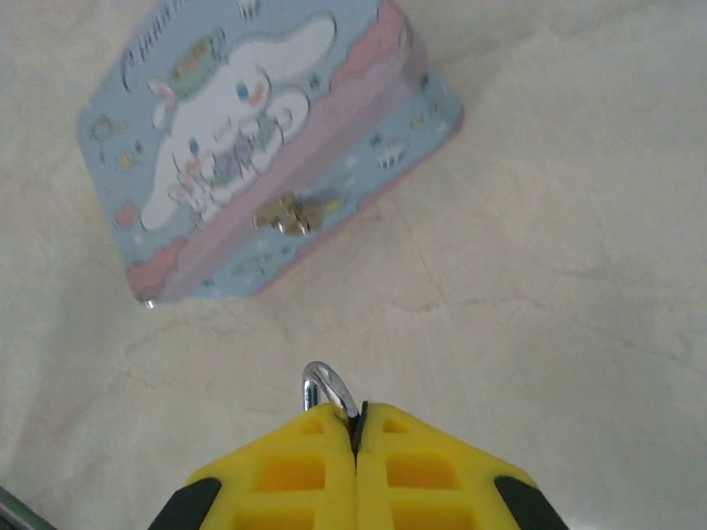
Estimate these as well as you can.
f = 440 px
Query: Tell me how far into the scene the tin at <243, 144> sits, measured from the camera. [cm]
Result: Roughly 18.1 cm.
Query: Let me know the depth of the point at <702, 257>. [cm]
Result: Roughly 16.2 cm.
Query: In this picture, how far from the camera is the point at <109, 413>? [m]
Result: Roughly 0.342 m.
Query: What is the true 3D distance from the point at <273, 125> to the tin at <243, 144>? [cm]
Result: Roughly 1.7 cm.
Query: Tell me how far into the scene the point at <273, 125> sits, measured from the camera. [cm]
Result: Roughly 17.3 cm.
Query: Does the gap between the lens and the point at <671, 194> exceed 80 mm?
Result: Yes.
